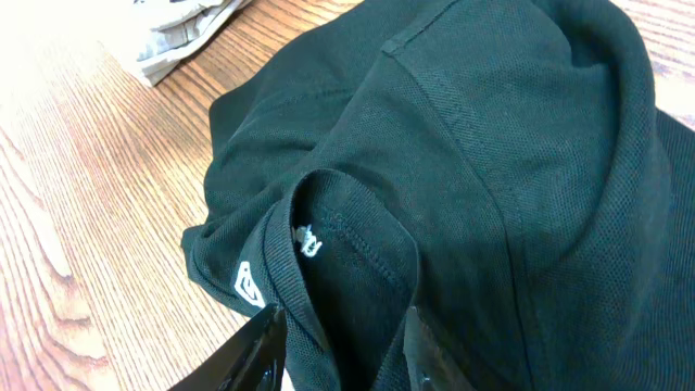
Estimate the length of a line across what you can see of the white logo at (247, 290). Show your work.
Physical size ≈ 1.6 cm
Edge pixels: (238, 266), (254, 306)
Size in pixels = √((254 - 238)² + (306 - 266)²) = 43 px
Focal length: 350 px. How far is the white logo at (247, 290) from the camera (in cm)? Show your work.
Depth = focal length · physical size / size in pixels = 350 · 1.6 / 43 = 13.0 cm
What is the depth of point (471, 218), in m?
0.117
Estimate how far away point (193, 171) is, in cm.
22.2
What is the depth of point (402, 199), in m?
0.134
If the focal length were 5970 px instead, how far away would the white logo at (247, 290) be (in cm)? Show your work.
Depth = focal length · physical size / size in pixels = 5970 · 1.6 / 43 = 222.1 cm
